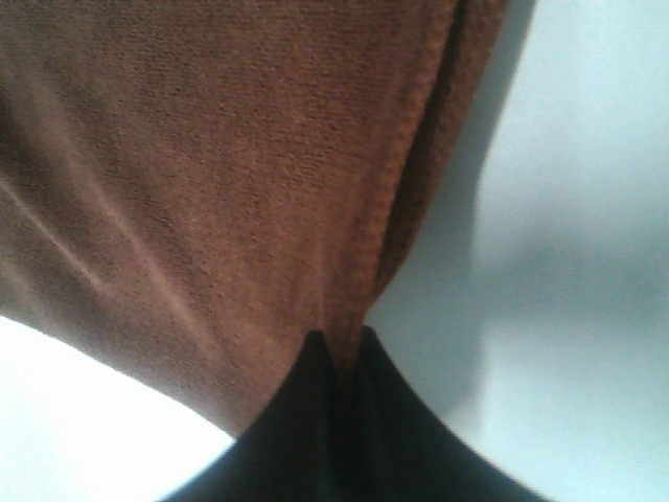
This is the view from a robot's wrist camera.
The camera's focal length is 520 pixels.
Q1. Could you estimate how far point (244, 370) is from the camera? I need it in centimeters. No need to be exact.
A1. 16 cm

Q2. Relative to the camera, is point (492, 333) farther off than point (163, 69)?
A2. No

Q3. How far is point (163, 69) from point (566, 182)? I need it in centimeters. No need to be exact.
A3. 11 cm

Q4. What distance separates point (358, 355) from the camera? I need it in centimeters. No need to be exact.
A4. 10 cm

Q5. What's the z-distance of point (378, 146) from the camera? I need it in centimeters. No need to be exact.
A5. 12 cm

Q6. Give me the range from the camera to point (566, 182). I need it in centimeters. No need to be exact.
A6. 10 cm

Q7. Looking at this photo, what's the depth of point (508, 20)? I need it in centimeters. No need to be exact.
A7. 10 cm

